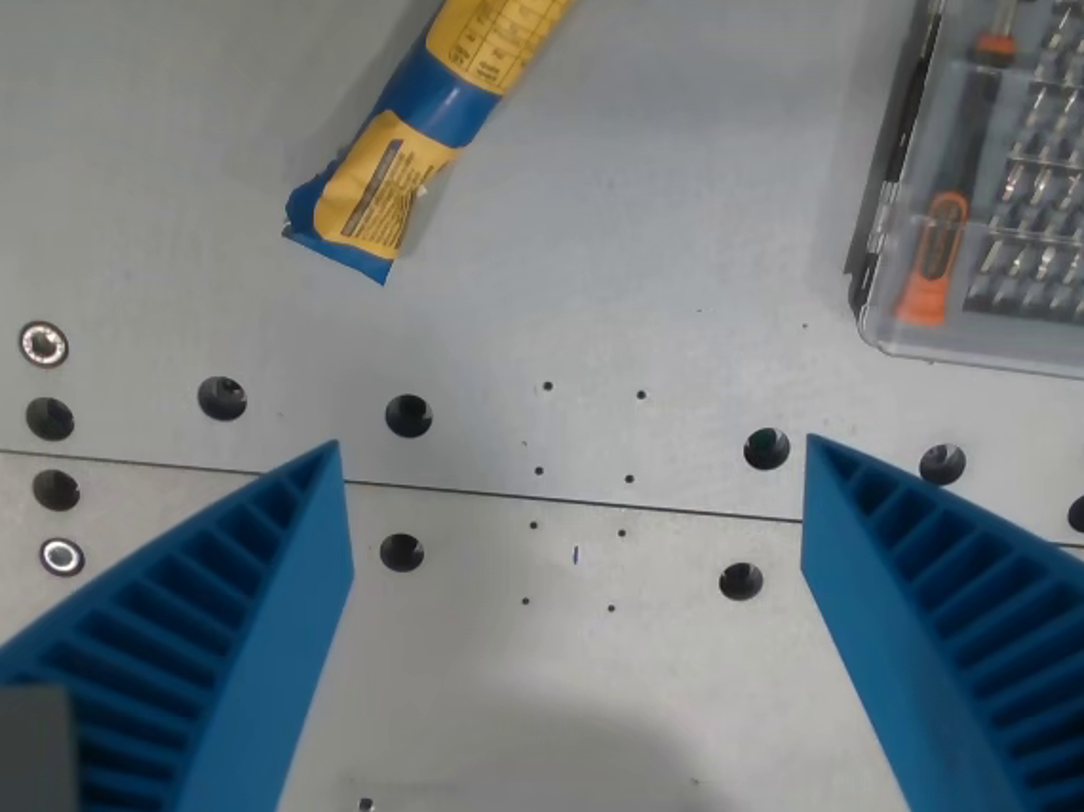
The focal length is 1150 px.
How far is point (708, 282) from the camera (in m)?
0.427
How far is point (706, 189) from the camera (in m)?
0.411
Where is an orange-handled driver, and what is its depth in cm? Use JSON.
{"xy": [934, 253], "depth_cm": 40.5}
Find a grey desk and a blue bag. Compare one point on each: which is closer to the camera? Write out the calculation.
Grey desk: at (598, 272), depth ≈ 42.5 cm
Blue bag: at (426, 130), depth ≈ 36.7 cm
Depths: 36.7 < 42.5
Closer to the camera: blue bag
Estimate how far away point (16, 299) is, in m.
0.424
